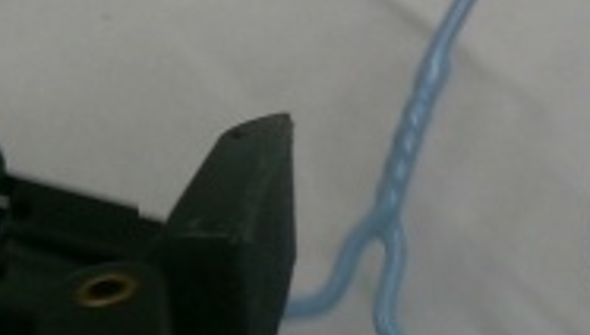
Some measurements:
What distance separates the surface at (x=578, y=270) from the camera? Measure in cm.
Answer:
About 15.0 centimeters.
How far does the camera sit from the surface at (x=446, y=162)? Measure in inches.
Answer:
I'd estimate 6.6 inches.
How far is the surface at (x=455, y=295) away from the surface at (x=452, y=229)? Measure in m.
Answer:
I get 0.016 meters.
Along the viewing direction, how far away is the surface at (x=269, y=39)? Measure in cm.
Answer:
The surface at (x=269, y=39) sits about 19.6 centimeters away.
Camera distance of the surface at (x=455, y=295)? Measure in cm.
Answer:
Estimated at 15.5 centimeters.
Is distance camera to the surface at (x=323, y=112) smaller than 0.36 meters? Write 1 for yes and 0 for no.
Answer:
1
